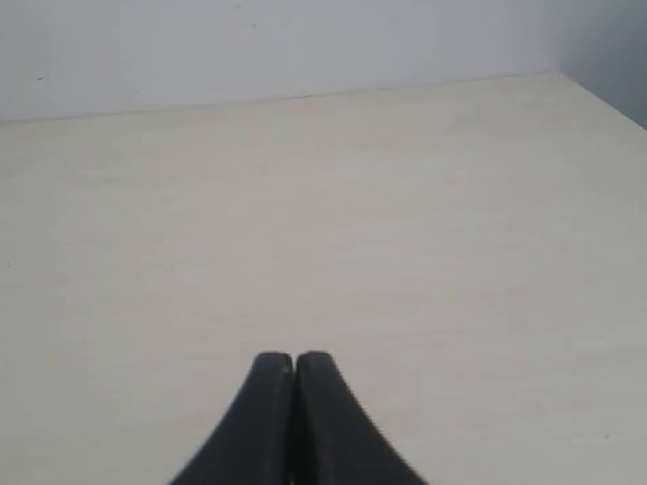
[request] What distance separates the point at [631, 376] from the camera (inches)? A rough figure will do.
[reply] 15
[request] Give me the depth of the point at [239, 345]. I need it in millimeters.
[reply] 382
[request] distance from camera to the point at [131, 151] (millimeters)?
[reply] 578
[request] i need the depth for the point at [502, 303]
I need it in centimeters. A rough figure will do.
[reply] 41
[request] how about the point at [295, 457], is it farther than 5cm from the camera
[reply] yes
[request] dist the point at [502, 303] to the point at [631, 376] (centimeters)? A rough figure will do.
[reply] 8
